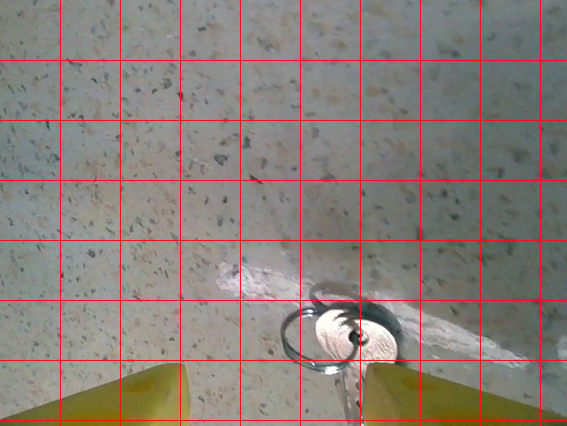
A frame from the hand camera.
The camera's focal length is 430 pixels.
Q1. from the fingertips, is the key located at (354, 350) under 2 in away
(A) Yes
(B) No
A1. (A)

